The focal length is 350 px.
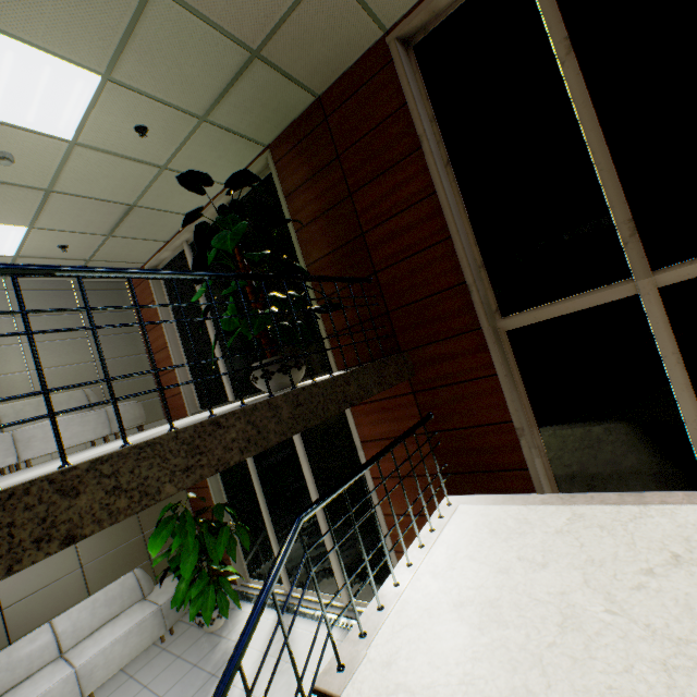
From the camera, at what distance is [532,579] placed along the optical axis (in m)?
2.42

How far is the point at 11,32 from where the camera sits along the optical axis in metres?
2.70

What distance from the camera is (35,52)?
2.88 meters

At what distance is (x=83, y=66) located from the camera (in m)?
3.12

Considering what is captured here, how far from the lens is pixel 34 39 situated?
2793 millimetres

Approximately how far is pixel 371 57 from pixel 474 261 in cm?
254

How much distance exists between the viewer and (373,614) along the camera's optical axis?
2562 mm

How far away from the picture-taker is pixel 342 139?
419 centimetres

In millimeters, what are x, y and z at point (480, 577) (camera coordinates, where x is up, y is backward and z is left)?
(-1709, -2598, -986)

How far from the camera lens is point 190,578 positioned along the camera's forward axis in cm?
563

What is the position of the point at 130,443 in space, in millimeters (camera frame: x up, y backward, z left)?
(-492, -1798, 1126)

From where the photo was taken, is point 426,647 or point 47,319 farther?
point 47,319

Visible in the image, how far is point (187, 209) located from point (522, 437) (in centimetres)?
590

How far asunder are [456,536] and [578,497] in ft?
3.90

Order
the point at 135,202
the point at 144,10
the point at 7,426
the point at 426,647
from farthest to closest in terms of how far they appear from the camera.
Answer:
the point at 135,202 → the point at 144,10 → the point at 426,647 → the point at 7,426

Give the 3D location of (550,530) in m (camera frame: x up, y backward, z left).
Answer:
(-1.51, -2.88, -1.67)

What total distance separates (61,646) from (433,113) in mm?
9002

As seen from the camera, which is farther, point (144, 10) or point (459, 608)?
point (144, 10)

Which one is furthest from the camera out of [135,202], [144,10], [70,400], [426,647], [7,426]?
[70,400]

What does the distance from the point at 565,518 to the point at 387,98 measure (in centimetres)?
450

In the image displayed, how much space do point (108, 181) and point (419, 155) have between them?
13.2ft

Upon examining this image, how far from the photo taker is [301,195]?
15.3ft

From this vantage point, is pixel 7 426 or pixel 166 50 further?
pixel 166 50
